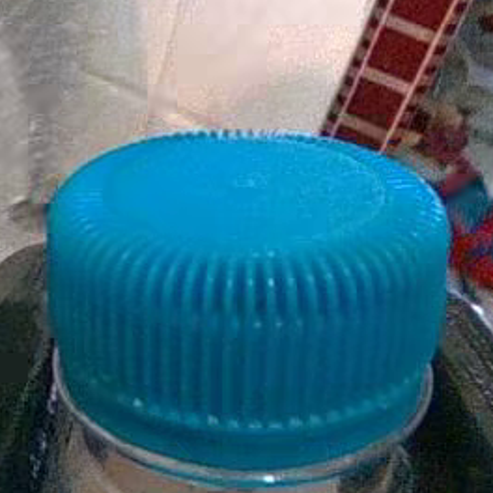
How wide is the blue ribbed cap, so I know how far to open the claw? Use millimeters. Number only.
32
